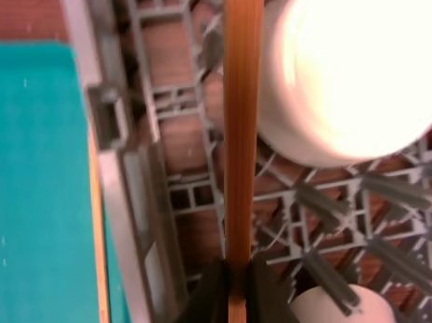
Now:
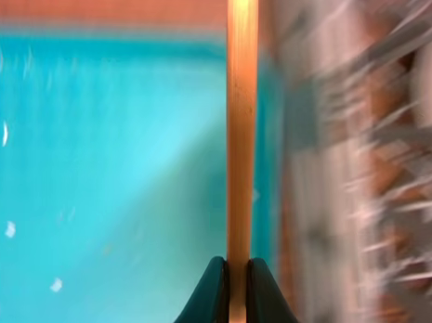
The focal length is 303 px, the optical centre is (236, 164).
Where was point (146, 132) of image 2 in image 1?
[7, 140]
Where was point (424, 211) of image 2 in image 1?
[281, 199]
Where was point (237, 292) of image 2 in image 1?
on the gripper
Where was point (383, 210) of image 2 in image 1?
hidden
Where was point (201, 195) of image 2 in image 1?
[68, 197]
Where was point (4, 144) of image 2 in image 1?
out of view
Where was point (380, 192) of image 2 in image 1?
hidden
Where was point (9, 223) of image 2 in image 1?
out of view
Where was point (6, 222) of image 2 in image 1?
out of view
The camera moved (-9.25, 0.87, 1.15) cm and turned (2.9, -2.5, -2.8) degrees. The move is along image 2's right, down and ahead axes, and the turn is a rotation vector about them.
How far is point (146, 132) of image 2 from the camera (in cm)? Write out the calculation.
Same point in image 1: (7, 140)
Lens distortion: small
With the camera's turn undone = (7, 140) rotated by (-2.9, 2.5, 2.8) degrees = (29, 145)
Shift in x = 29 - 146 = -117 px
Pixels from centre = 29 - 236 = -207 px
Depth = (focal length * move right - pixels from centre * move ahead) / shift = (303 * (-9.25) - (-207) * 1.15) / (-117) = (-2802.75 - (-238.05)) / (-117) = -2564.7 / (-117) = 21.9 cm
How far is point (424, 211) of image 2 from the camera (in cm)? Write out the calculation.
Same point in image 1: (281, 199)
Lens distortion: small
With the camera's turn undone = (281, 199) rotated by (-2.9, 2.5, 2.8) degrees = (293, 217)
Shift in x = 293 - 424 = -131 px
Pixels from centre = 293 - 236 = 57 px
Depth = (focal length * move right - pixels from centre * move ahead) / shift = (303 * (-9.25) - 57 * 1.15) / (-131) = (-2802.75 - 65.55) / (-131) = -2868.3 / (-131) = 21.9 cm
